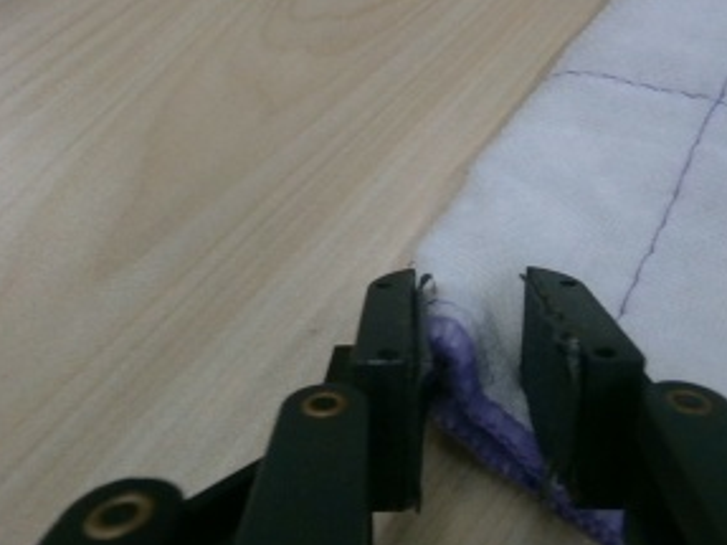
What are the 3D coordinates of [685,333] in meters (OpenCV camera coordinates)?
(0.057, 0.011, 0.091)

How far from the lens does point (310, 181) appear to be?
13.4 centimetres

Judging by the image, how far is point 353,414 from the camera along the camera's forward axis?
0.214 ft

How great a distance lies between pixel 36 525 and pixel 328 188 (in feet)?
0.29

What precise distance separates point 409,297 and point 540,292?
2.1cm

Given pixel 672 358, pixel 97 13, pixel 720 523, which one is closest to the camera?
pixel 720 523

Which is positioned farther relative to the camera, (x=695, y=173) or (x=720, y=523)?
(x=695, y=173)

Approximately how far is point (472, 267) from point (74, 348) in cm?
8.5

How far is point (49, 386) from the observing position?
119 millimetres

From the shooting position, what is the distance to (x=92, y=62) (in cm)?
15.6

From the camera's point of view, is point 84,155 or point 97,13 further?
point 97,13

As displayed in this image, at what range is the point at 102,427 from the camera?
0.11 meters

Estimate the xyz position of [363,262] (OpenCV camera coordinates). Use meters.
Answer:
(0.000, -0.002, 0.124)

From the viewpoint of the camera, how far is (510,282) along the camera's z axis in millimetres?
95

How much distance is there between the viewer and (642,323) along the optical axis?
0.09 m

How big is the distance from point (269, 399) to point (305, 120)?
2.77 inches

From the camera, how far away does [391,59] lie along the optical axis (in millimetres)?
148

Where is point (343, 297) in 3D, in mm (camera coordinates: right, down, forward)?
(-4, 5, 121)

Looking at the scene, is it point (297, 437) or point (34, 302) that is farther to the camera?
point (34, 302)

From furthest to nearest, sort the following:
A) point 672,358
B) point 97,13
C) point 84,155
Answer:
point 97,13
point 84,155
point 672,358

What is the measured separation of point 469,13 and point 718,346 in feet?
0.37

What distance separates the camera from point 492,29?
15.0 centimetres
